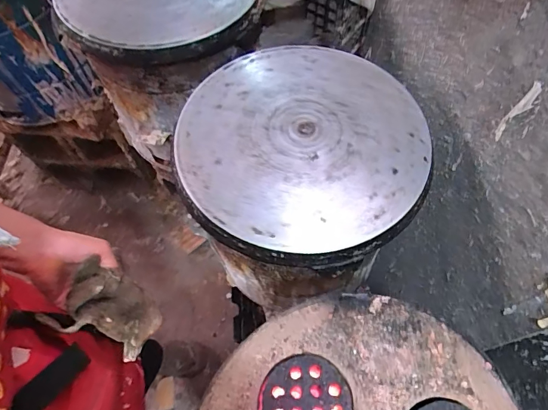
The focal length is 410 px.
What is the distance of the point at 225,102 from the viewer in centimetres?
64.0

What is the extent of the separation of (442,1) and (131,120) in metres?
0.676

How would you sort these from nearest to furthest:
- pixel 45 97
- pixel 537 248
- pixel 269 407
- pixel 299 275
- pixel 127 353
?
pixel 269 407, pixel 537 248, pixel 127 353, pixel 299 275, pixel 45 97

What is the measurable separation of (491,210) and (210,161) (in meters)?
0.425

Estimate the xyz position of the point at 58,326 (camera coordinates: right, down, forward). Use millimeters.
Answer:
(-248, 141, 485)

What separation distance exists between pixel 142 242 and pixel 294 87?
109.3 cm

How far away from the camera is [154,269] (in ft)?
4.999

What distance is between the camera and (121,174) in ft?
5.098

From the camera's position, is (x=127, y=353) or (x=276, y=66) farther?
(x=276, y=66)

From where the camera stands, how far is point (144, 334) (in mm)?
582

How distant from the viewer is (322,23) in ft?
4.496

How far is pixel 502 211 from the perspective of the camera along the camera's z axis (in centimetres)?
57.2

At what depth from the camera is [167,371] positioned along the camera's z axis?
1.298 metres

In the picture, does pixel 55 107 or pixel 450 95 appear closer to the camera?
pixel 450 95

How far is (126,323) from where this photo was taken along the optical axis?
546 mm

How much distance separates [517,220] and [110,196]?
57.98 inches

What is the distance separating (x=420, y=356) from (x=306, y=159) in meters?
0.294

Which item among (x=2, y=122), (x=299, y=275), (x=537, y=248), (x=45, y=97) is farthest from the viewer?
(x=2, y=122)

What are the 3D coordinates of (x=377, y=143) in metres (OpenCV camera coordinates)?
(0.153, -0.090, 0.590)

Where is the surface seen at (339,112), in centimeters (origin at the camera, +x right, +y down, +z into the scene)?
(10.3, -14.3, 62.4)

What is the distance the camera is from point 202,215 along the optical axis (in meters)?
0.560

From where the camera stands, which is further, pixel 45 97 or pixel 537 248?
pixel 45 97

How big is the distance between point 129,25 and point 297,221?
1.506ft
